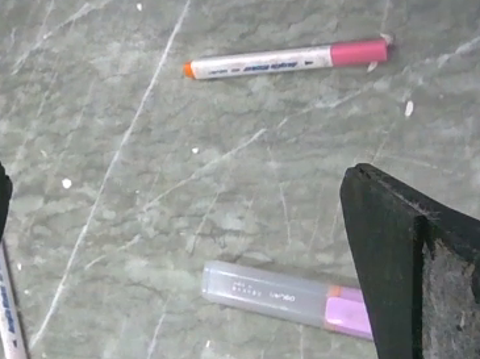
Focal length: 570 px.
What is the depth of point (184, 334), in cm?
34.4
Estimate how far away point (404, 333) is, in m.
0.104
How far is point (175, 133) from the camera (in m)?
0.368
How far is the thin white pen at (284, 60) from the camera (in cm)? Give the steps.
Physical span: about 12.4 cm
Endpoints: (183, 73), (389, 48)
Apparent span = sqrt((389 - 183)^2 + (73 - 48)^2) = 208 px
Depth = focal length * physical span / apparent span = 570 * 12.4 / 208 = 34.0 cm
